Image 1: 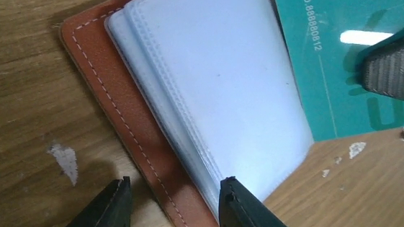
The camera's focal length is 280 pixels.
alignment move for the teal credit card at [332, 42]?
67mm right, 41mm up
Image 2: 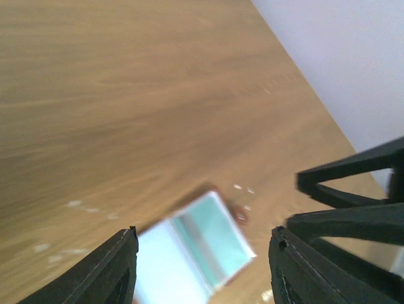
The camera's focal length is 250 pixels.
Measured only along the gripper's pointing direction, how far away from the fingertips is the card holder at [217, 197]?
187mm
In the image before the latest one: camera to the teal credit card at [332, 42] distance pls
119mm
